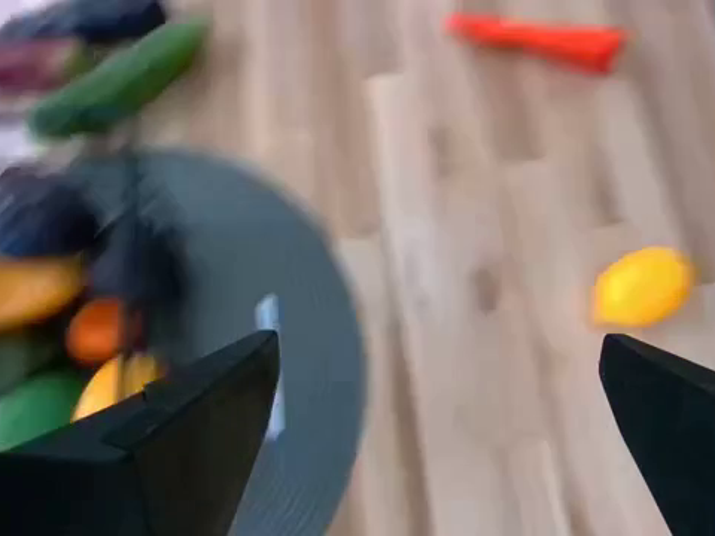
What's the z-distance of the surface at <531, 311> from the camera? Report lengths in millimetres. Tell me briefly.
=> Along the camera's viewing axis, the surface at <531, 311> is 344 mm out.
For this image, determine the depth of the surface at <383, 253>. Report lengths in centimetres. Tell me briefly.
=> The surface at <383, 253> sits 37.1 cm from the camera.
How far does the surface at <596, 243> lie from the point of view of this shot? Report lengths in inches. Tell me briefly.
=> The distance between the lens and the surface at <596, 243> is 13.8 in.
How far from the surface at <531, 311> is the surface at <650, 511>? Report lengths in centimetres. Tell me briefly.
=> The distance separating the surface at <650, 511> and the surface at <531, 311> is roughly 15.2 cm.
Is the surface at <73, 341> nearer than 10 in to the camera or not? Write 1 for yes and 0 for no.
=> 0
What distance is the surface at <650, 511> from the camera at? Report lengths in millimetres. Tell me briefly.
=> In camera coordinates, the surface at <650, 511> has a depth of 298 mm.
